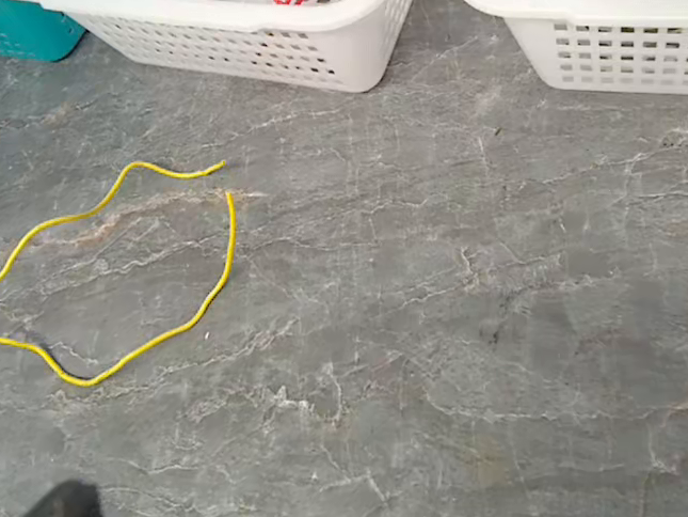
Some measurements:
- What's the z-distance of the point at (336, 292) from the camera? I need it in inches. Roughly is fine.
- Close to 15 in.
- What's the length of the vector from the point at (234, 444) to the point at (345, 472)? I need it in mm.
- Around 58 mm, point to point.
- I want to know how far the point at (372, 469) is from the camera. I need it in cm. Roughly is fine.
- I'd estimate 35 cm.
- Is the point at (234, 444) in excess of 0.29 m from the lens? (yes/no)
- Yes
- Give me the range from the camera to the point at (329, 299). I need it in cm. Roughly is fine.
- Estimated at 39 cm.
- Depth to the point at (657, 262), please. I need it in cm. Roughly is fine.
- 34 cm, roughly.
